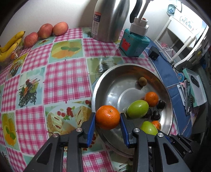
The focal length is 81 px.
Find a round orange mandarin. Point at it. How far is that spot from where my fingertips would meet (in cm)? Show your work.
Where the fingertips would meet: pixel (106, 114), depth: about 13.1 cm
Round orange mandarin: pixel (107, 117), depth: about 10.0 cm
Ahead = object depth - fingertip depth = 10.0 - 13.1 = -3.1 cm
Right of the fingertips: about 0.1 cm
Down from the fingertips: about -0.4 cm
Total distance = sqrt(ahead^2 + right^2 + down^2) = sqrt((-3.1)^2 + 0.1^2 + (-0.4)^2) = 3.1 cm
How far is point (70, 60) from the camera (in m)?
0.207
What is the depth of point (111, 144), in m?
0.121
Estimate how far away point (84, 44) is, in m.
0.242
